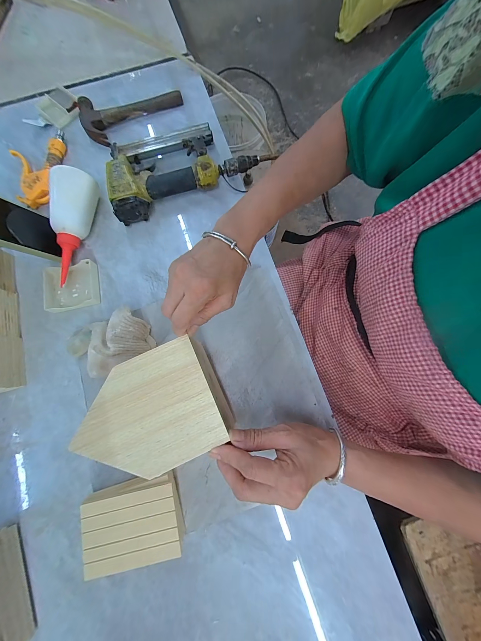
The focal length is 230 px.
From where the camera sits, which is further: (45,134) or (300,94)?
(300,94)

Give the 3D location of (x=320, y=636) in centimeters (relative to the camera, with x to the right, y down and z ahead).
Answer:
(9.2, 36.2, 26.5)

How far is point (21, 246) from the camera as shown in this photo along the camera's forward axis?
321mm

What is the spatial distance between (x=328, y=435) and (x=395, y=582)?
0.210 m

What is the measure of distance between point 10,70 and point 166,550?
0.896 m

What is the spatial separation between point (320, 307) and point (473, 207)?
203mm

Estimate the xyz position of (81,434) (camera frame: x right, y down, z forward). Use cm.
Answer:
(-16.2, 11.6, 23.5)

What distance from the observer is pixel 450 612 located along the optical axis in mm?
451

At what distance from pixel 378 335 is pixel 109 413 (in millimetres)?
292

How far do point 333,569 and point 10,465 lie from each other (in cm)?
43.9

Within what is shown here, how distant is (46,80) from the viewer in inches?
18.74

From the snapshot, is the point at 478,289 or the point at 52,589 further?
the point at 52,589

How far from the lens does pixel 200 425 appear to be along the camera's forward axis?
23.3cm

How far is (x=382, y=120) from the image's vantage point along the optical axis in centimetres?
21.1

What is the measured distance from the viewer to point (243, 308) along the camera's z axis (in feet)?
1.118

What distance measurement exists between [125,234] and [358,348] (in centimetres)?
40.1

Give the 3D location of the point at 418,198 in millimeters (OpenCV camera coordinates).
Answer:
(147, -101, 191)

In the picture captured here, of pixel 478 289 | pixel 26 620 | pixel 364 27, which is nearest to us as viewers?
pixel 478 289

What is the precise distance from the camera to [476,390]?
0.564 feet

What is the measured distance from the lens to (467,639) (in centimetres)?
44.5

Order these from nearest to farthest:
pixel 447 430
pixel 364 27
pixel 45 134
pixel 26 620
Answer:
pixel 447 430 < pixel 26 620 < pixel 45 134 < pixel 364 27

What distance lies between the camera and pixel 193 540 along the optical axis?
11.19 inches

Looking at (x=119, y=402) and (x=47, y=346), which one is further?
(x=47, y=346)
